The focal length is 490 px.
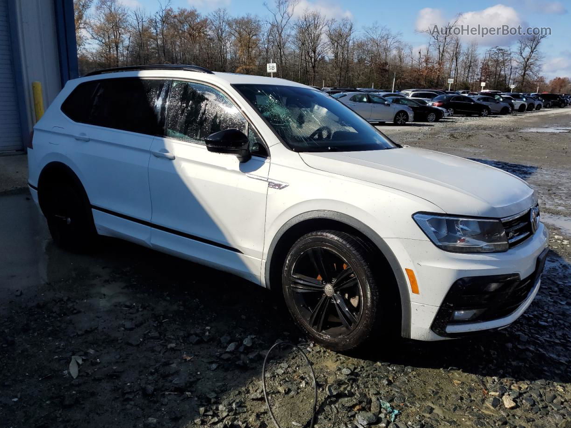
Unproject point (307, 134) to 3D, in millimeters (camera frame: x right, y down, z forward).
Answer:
(157, -579, 3578)

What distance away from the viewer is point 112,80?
14.5 feet

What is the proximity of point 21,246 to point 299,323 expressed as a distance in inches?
129

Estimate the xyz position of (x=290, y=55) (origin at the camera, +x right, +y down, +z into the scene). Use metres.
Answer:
(0.57, -19.30, 59.77)

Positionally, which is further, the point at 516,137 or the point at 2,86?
the point at 516,137

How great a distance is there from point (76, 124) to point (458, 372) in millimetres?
3755

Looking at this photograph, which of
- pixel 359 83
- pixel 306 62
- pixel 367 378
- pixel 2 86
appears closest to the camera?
pixel 367 378

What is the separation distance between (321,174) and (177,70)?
1655mm

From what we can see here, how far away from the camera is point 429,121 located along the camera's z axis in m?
27.7

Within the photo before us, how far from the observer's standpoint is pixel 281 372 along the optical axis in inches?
117

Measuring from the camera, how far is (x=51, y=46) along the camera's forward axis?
9.83 meters

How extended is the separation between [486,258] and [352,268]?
2.43 feet

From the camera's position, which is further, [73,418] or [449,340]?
[449,340]

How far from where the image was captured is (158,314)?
142 inches

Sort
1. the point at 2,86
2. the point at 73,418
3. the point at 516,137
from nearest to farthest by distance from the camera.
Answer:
1. the point at 73,418
2. the point at 2,86
3. the point at 516,137

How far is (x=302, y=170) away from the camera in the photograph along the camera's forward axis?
3.15 metres

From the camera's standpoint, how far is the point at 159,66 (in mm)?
4125

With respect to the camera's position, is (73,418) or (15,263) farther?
(15,263)

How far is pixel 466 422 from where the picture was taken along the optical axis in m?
2.61

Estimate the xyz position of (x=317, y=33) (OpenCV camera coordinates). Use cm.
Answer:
(383, -2145, 5820)

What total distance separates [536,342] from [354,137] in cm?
199

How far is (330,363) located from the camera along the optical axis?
3.09 metres

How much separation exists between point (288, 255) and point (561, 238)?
4150mm
